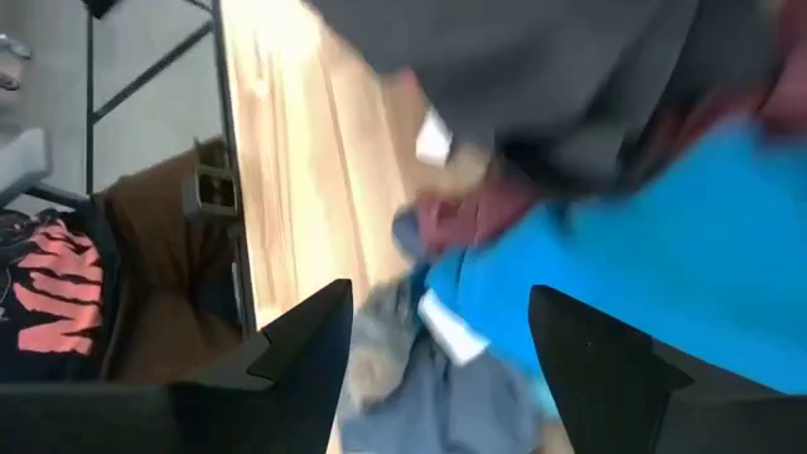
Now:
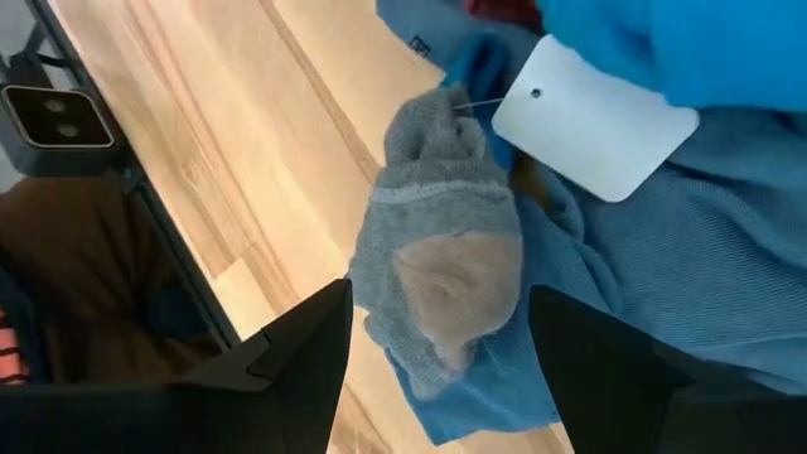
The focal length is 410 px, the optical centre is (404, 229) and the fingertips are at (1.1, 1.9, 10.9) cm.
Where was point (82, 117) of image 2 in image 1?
[226, 193]
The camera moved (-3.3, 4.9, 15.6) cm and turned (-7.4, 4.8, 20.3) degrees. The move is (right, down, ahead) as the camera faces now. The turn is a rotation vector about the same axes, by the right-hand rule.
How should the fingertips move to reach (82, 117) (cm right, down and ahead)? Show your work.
In image 1: (226, 193)
Lens distortion: small
With the camera's turn undone = (226, 193) rotated by (7.4, -4.8, -20.3) degrees = (171, 211)
Shift in y = 211 − 117 = 94 px
Pixels from centre = 211 − 229 = -18 px
Depth = (focal length × move down − pixels from centre × move ahead) / shift = (410 × 4.9 − (-18) × 15.6) / 94 = (2009 − (-280.8)) / 94 = 2289.8 / 94 = 24.4 cm
Right of the camera ≈ -19.5 cm
Down from the camera ≈ -6.7 cm
From the fingertips = (right, down, depth) − fingertips = (-19.5, -6.7, 24.4) − (1.1, 1.9, 10.9) = (-20.6, -8.6, 13.5) cm
Is that point where the fingertips would close? no
